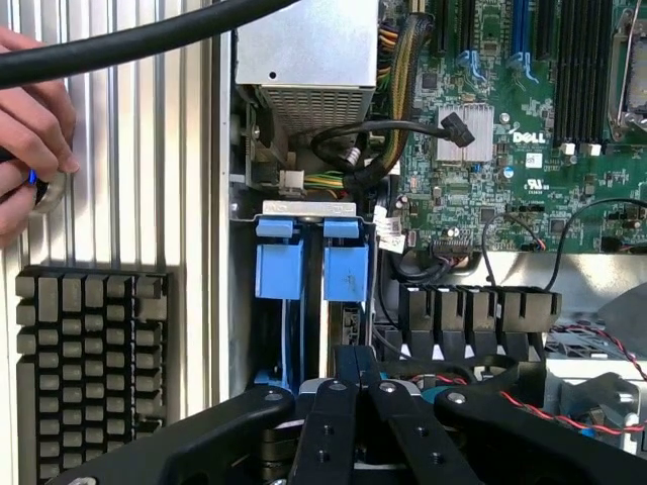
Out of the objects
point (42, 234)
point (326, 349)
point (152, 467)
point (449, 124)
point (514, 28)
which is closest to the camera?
point (152, 467)

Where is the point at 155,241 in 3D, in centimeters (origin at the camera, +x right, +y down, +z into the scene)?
(-14.8, -0.4, 34.9)

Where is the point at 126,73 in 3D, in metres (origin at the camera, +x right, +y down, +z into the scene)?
(-0.169, -0.149, 0.338)

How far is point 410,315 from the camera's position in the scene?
0.258m

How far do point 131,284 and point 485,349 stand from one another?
10.75 inches

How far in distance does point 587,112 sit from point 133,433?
45.9cm

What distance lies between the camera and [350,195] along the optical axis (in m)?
0.281

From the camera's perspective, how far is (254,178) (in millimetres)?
205

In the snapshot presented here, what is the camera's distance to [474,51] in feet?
0.992

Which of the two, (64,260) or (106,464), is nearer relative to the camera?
(106,464)

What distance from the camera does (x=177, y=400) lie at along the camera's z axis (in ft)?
1.145

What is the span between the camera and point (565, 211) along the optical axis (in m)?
0.328

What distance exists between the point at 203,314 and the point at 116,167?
0.150 meters

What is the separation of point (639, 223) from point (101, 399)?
46.3 centimetres

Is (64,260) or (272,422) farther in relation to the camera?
(64,260)

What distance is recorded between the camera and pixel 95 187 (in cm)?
34.7

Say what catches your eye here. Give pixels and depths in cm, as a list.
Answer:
- disk [346,274]: 19.1 cm
- power supply [308,50]: 17.4 cm

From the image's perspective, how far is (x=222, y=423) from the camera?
0.297 ft
